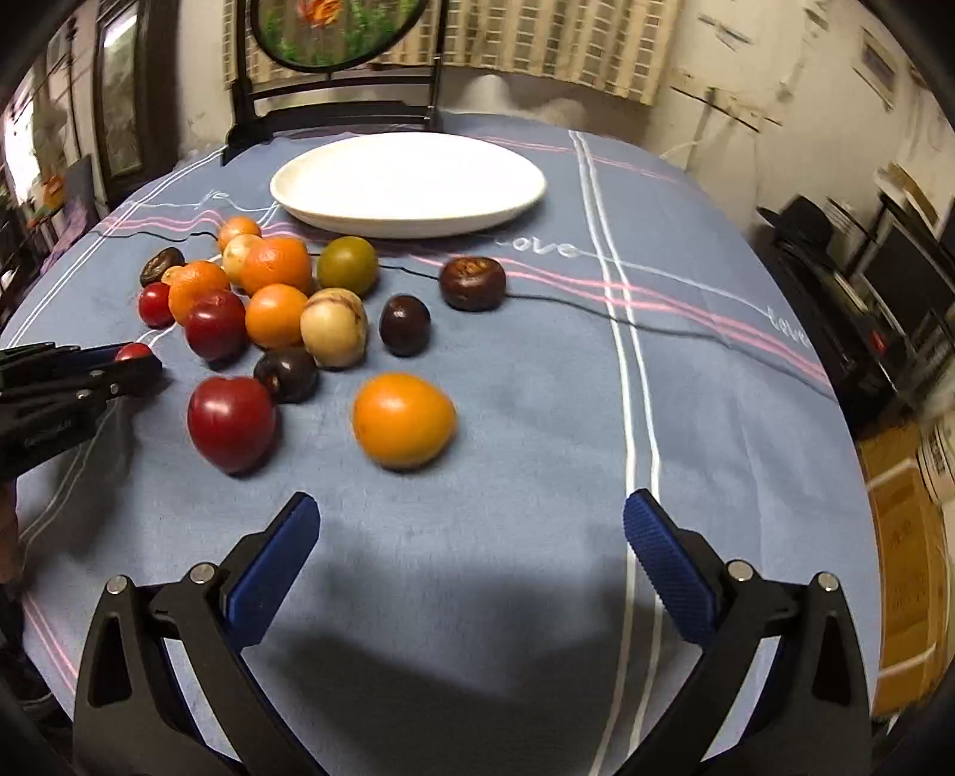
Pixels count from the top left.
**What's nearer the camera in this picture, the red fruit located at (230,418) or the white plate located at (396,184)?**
the red fruit

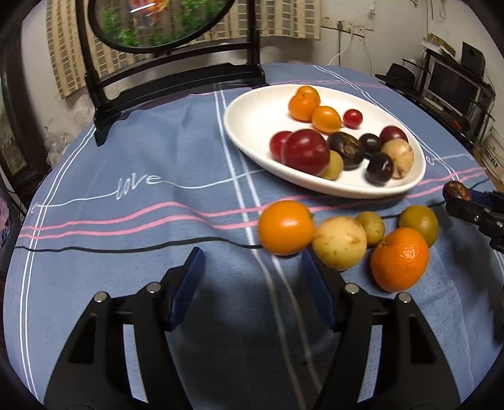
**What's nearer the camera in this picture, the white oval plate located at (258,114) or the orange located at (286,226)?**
the orange

